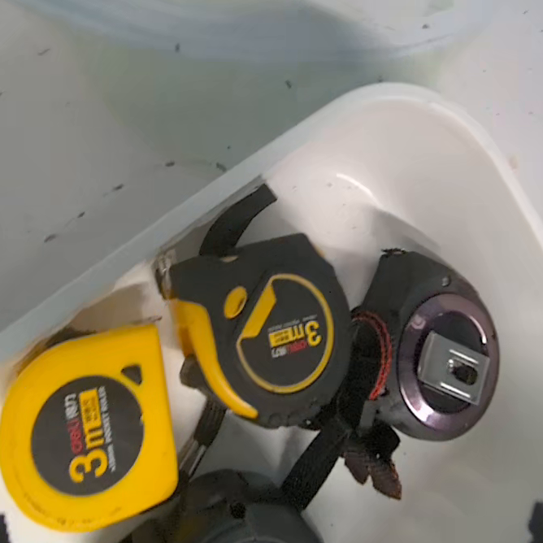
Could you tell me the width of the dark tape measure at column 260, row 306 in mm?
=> approx. 65 mm
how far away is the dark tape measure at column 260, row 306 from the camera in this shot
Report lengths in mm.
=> approx. 192 mm
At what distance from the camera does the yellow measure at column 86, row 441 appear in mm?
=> approx. 176 mm
